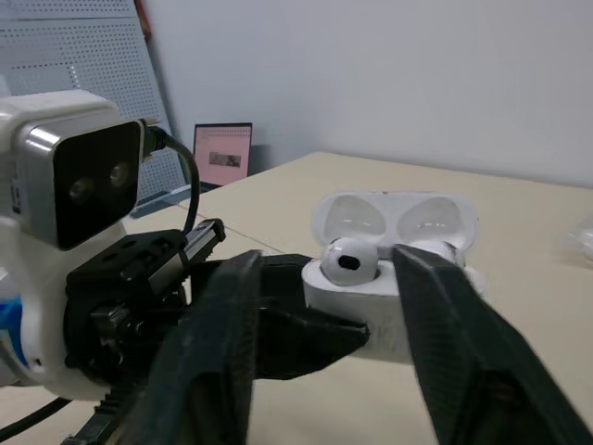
For this image, is the spot at (75, 191) less than 160 mm away from the camera? Yep.
Of the two, the spot at (164, 308) and the spot at (536, 368), which one is farther back? The spot at (164, 308) is further.
Compute the depth of the spot at (284, 346) in camera coordinates. 115 mm or so.
the depth at the spot at (64, 103)? 118 mm, roughly.
